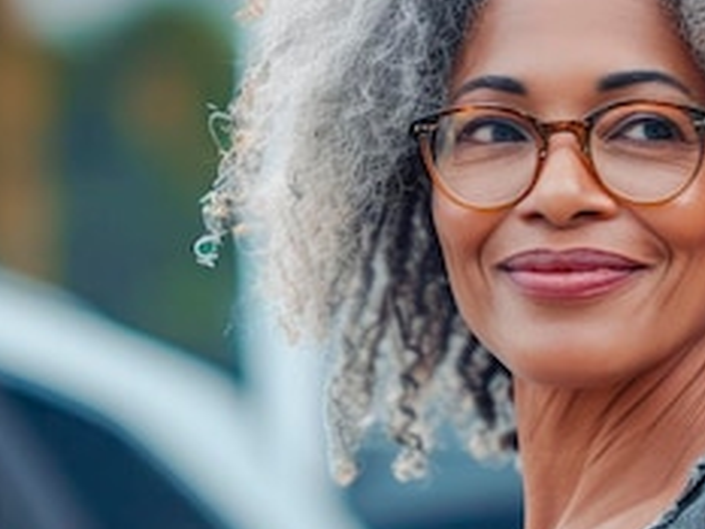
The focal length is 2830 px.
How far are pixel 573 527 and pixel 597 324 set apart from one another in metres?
0.15

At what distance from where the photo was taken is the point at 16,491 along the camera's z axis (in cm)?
326

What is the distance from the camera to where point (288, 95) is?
210 cm

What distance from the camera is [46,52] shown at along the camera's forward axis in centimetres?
686

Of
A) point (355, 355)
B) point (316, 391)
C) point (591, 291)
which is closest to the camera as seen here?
point (591, 291)

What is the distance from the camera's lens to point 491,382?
7.36 feet

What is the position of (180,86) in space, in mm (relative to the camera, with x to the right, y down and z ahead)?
(-399, -414, 6633)

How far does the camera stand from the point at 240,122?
7.39 feet

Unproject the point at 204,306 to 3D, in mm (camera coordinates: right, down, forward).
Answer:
(-340, 98, 6542)

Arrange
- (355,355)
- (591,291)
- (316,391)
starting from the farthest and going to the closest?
(316,391) > (355,355) > (591,291)

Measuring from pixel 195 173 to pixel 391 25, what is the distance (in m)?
4.66

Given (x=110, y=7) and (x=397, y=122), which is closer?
(x=397, y=122)

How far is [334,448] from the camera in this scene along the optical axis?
2.34 m

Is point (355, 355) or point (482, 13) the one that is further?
point (355, 355)

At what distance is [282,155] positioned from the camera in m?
2.13

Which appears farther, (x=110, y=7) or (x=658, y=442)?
(x=110, y=7)

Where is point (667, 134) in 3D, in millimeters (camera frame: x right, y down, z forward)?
(200, -83, 1799)

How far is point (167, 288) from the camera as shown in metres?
6.58

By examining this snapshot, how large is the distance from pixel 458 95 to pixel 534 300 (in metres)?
0.15

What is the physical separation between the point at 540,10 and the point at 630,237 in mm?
166

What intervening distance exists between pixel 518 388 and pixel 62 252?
15.9 ft

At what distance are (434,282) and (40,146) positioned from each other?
4.73 m

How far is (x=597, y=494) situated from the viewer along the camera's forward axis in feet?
6.13
